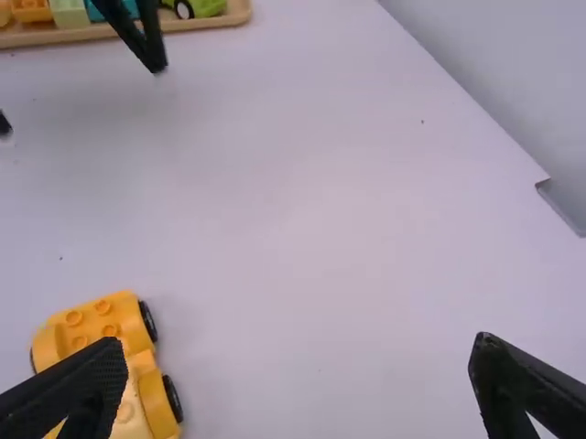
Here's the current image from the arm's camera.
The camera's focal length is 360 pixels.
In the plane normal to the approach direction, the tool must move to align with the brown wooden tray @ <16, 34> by 27.1 centimeters left and 8.7 centimeters up.
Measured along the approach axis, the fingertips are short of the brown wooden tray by 32.0 centimeters.
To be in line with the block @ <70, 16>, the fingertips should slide 22.9 centimeters left.
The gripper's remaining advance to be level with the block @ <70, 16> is 34.5 centimeters.
